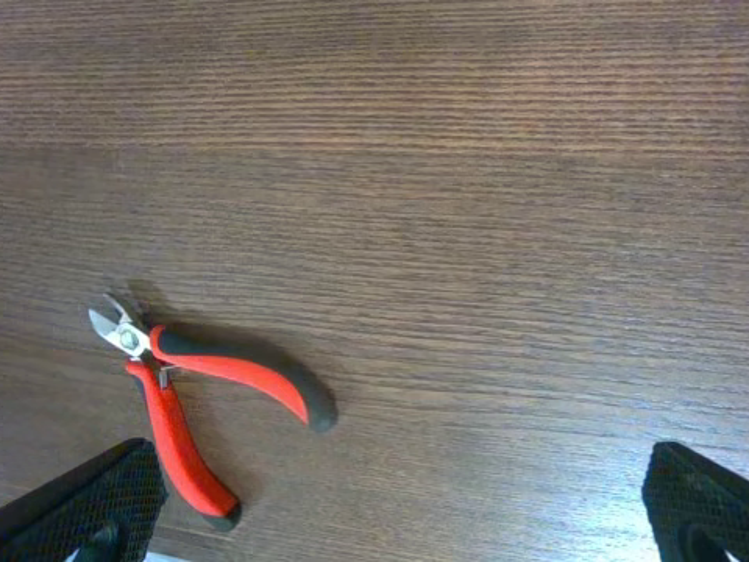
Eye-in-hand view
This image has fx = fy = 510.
### Project the fingertip-to-pliers at (158, 350) vector onto the approach axis: how long is it? Use centimetres. A rough figure will do. Answer in a sentence.
Only counting the approach direction, the pliers at (158, 350) are forward of the fingertip plane by 10 centimeters.

### How far should the hand move laterally to line up with the pliers at (158, 350)? Use centimetres. A rough figure will do. Answer in a sentence.
To be in line with the pliers at (158, 350), the fingertips should slide 10 centimeters left.

